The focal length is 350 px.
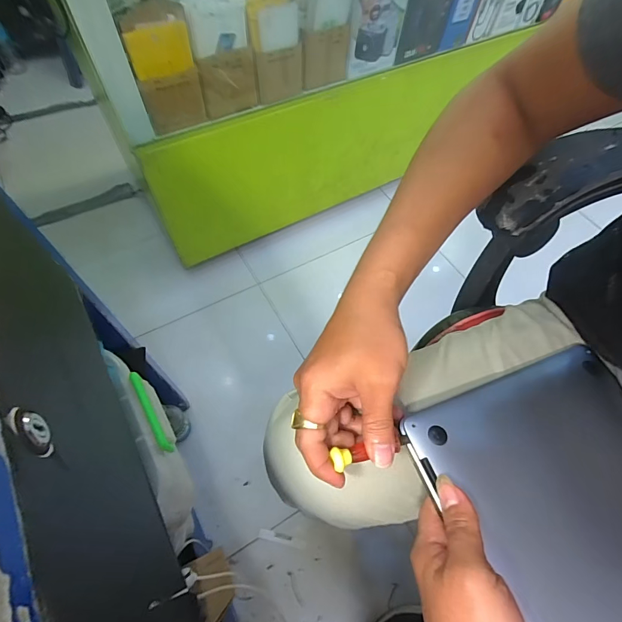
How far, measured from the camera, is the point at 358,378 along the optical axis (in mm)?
245

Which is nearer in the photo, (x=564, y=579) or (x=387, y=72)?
(x=564, y=579)

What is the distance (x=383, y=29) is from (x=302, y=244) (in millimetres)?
588

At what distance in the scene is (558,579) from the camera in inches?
9.49

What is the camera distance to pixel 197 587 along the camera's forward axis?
482 mm

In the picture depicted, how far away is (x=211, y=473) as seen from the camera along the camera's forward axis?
0.834m

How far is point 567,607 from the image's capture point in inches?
9.17

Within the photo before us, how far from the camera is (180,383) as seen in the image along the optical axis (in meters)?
0.903

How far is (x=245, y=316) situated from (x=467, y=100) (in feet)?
2.802

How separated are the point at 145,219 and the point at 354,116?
0.789 m

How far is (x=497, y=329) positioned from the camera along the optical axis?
1.181ft

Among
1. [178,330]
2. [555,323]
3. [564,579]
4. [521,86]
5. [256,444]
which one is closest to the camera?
[564,579]

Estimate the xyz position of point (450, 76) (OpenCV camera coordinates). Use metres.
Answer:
(0.403, -0.680, 1.023)

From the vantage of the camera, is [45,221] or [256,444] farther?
[45,221]

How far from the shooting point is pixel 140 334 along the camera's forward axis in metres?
0.966

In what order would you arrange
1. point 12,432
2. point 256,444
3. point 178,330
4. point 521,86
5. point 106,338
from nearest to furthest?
point 12,432
point 521,86
point 106,338
point 256,444
point 178,330

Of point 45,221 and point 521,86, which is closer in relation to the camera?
point 521,86

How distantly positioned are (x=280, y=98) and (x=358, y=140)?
1.070 ft

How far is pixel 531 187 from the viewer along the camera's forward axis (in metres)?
0.355

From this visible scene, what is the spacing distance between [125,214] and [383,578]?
1.304 m

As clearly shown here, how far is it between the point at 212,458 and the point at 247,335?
1.127 feet

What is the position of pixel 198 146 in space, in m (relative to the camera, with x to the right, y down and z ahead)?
(-0.247, -0.361, 0.775)

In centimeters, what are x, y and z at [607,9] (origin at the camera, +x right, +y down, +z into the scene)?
(18.1, -18.4, 21.6)
